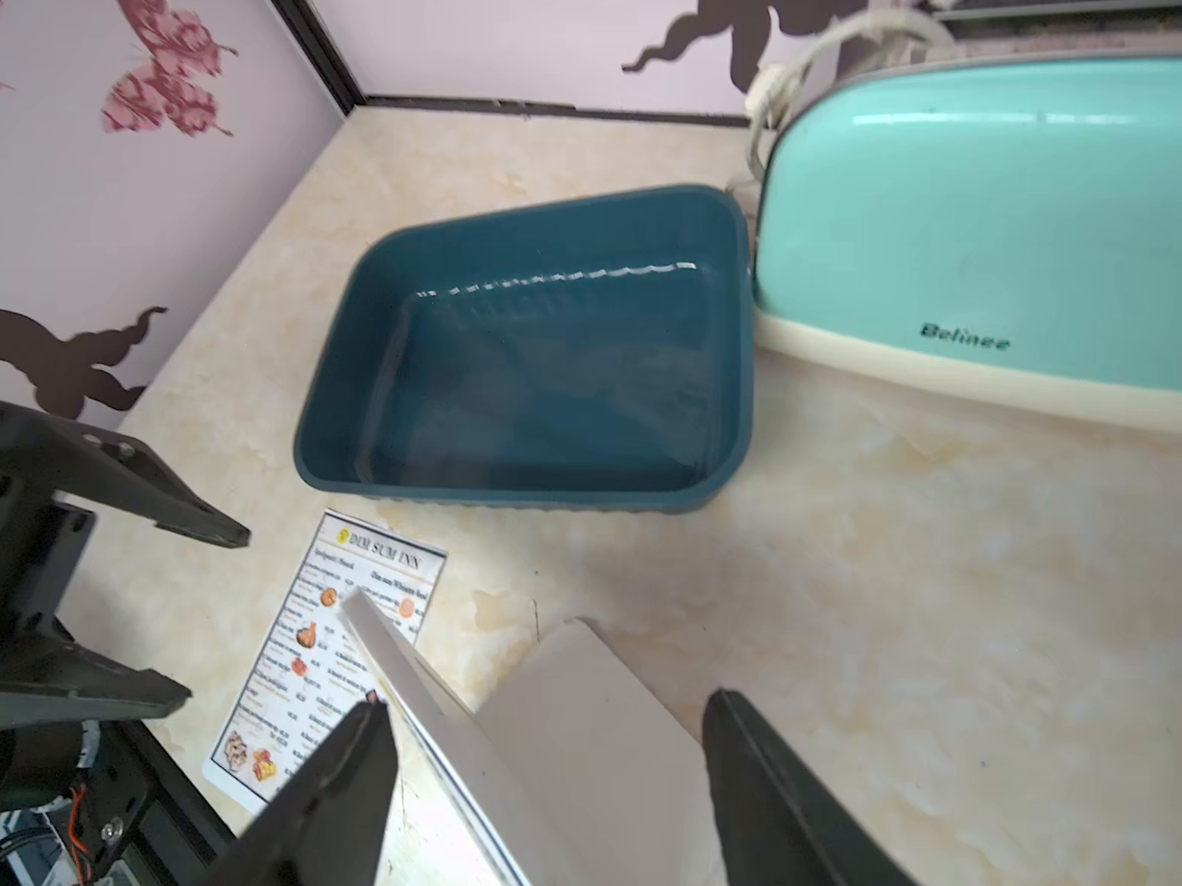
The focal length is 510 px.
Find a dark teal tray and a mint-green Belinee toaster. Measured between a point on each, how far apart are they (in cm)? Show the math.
Dark teal tray: pixel (538, 358), depth ≈ 47.1 cm
Mint-green Belinee toaster: pixel (1029, 213), depth ≈ 23.6 cm
Offset in the image plane ≈ 23.4 cm
Depth offset = 47.1 - 23.6 = 23.5 cm
Distance = √(offset in the image plane² + depth offset²) = √(23.4² + 23.5²) = 33.2 cm
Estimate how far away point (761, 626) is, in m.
0.33
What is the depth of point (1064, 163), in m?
0.22
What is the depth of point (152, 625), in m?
0.48
